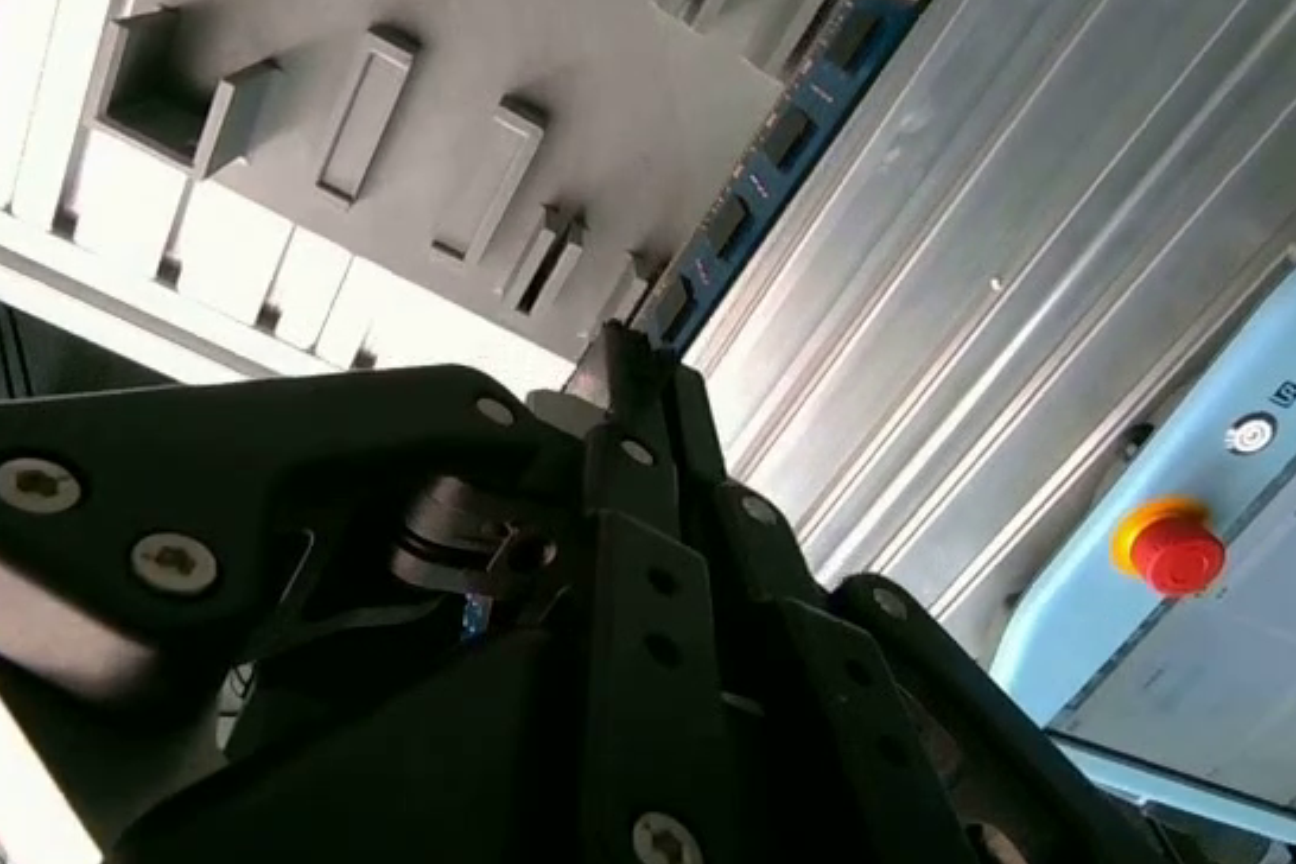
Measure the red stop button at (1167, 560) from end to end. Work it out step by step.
Physical span ≈ 3.7 cm
Edge pixels: (1167, 497), (1167, 596)
Apparent span = 596 − 497 = 99 px
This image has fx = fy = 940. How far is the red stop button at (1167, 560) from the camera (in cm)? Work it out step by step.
Depth = focal length × physical span / apparent span = 940 × 3.7 / 99 = 35.1 cm
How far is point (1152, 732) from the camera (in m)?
0.42
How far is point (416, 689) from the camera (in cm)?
7.8
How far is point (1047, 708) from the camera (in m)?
0.40
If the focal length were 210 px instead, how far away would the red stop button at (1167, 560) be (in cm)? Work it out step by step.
Depth = focal length × physical span / apparent span = 210 × 3.7 / 99 = 7.8 cm
